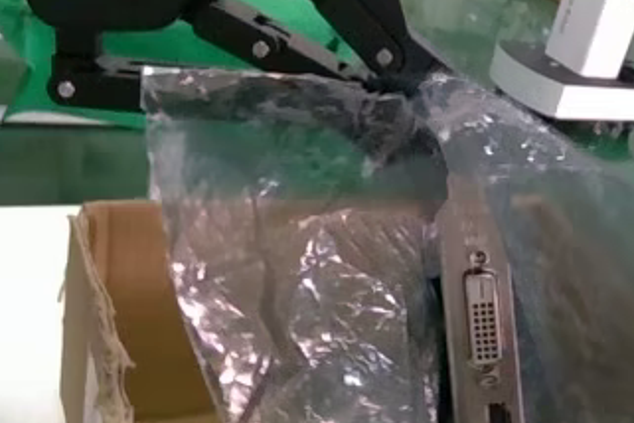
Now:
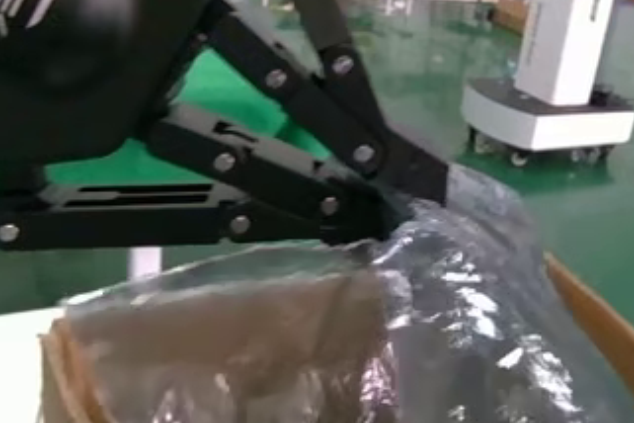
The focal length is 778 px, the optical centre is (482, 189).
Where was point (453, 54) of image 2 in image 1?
[488, 14]
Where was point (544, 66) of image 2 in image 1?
[577, 35]
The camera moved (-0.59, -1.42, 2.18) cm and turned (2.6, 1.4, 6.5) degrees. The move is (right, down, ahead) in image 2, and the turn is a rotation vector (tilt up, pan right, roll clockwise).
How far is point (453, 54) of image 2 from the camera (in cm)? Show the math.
Match in image 1: (488, 14)
Lens distortion: small
Without the rotation = (488, 14) rotated by (-2.6, -1.4, -6.5) degrees = (451, 52)
Parallax in x = 451 - 453 = -2 px, too small to triangulate
Estimated depth ≈ 481.8 cm
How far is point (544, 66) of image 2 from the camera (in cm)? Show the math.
Match in image 1: (577, 35)
Lens distortion: small
Without the rotation = (577, 35) rotated by (-2.6, -1.4, -6.5) degrees = (541, 63)
Parallax in x = 541 - 544 = -3 px, too small to triangulate
Estimated depth ≈ 321.7 cm
